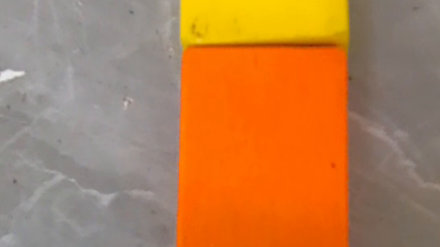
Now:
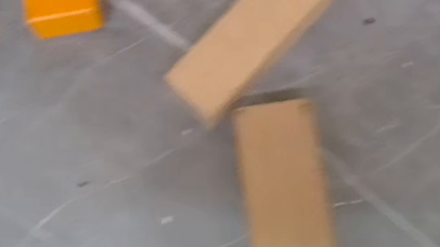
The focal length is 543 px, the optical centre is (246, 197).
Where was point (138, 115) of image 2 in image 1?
out of view
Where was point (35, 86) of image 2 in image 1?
out of view
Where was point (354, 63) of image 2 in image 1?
out of view
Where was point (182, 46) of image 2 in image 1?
out of view
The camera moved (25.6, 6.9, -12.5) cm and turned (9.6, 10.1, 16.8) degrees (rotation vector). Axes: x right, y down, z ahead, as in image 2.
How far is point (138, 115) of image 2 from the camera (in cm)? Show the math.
Match in image 1: out of view, so can't triangulate
Depth by eye: about 22.6 cm
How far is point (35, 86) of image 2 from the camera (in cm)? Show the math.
Match in image 1: out of view, so can't triangulate
Depth by eye: about 23.1 cm
